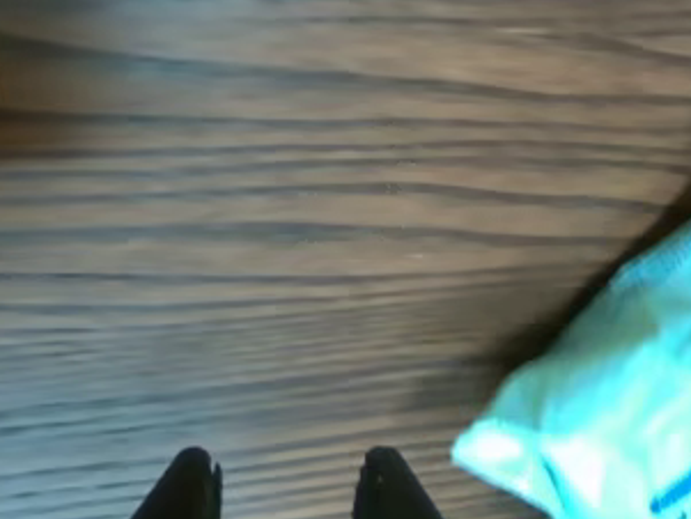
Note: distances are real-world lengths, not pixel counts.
**Question:** For the log: distance between the spot at (522, 95) and the spot at (368, 306)?
**Answer:** I get 5.6 centimetres.

**Question:** What's the range from the camera to the spot at (490, 290)?
**Answer:** I'd estimate 17.5 centimetres.

**Question:** Please determine how far apart the spot at (588, 40) and the spot at (320, 483) are.
**Answer:** About 11.5 centimetres.

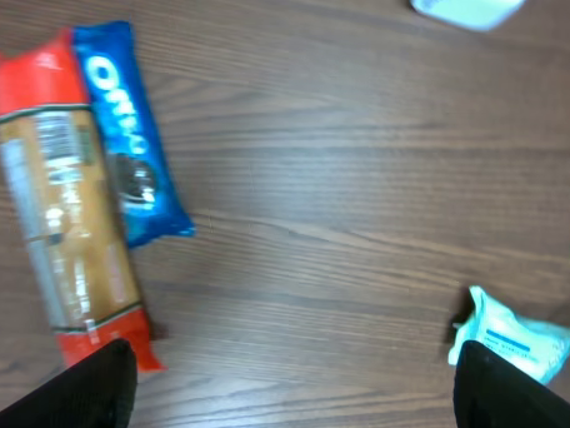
**Question:** For the log: distance between the spot at (288, 341) and the spot at (358, 225)?
**Answer:** I get 13.6 centimetres.

**Question:** What's the range from the camera to the spot at (346, 105)?
**Answer:** I'd estimate 40.2 centimetres.

**Question:** Please determine how far apart the spot at (526, 175) and the spot at (261, 352) are.
**Answer:** About 33.5 centimetres.

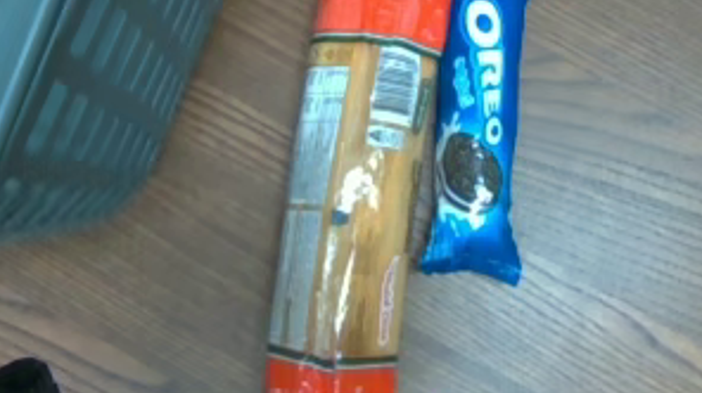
**Question:** For the log: distance between the spot at (105, 155) and the spot at (570, 136)?
**Answer:** I get 27.2 centimetres.

**Question:** What's the range from the camera to the spot at (608, 318)?
**Answer:** I'd estimate 46.3 centimetres.

**Question:** Please determine how far apart the spot at (254, 133) and the spot at (598, 174) are.
**Answer:** About 21.5 centimetres.

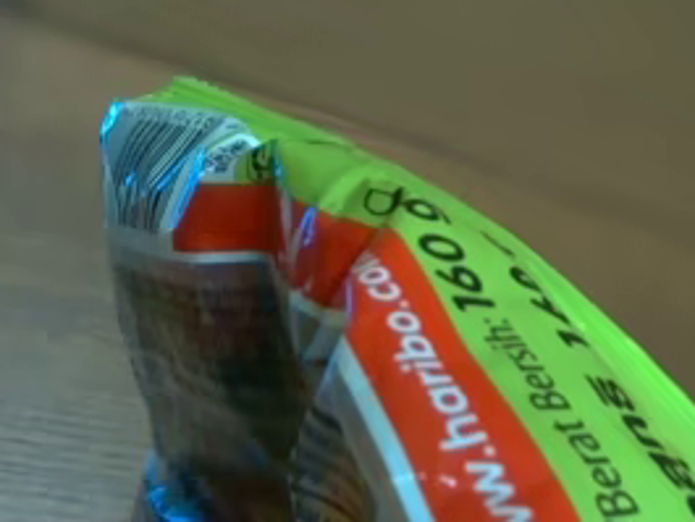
**Question:** For the log: distance between the spot at (32, 129) and the spot at (72, 400)?
**Answer:** I get 14.1 centimetres.

**Question:** What's the range from the camera to the spot at (87, 61)?
**Answer:** I'd estimate 46.2 centimetres.

**Question:** Please determine how far apart the spot at (22, 53) and the spot at (305, 17) are.
**Answer:** About 15.1 centimetres.

